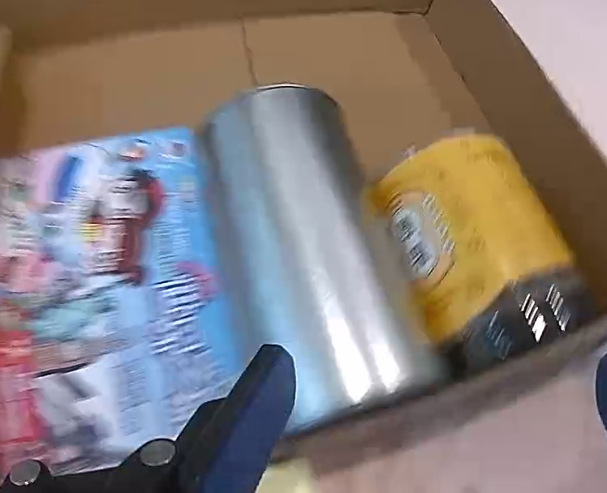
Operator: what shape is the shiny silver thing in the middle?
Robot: a cylinder
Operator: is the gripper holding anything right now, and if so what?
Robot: nothing, it looks empty
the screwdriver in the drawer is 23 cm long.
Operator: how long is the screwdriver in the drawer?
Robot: the screwdriver in the drawer is 23 cm long.
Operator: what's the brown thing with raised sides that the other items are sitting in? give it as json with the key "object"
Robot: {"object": "cardboard box"}
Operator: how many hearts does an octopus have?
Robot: an octopus has three hearts.
Operator: Determine the additional camera distance of the point at (552, 190) over the point at (333, 428). Give it in centimetres.
Robot: roughly 13.3 centimeters
